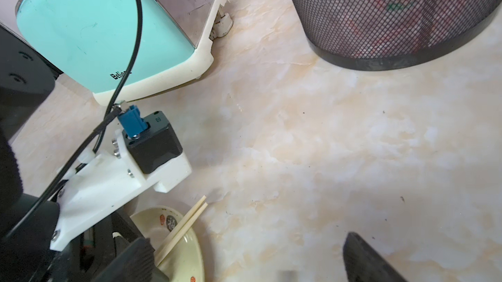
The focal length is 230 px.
Project the fingertip-to-toaster vector onto the approach axis: how long is it (cm)?
24.9 centimeters

Does reaching the toaster mean moving the hand left or right?
left

Vertically, in the gripper's view, how far is the toaster from the jaws' center line (cm)?
6.3 centimeters up

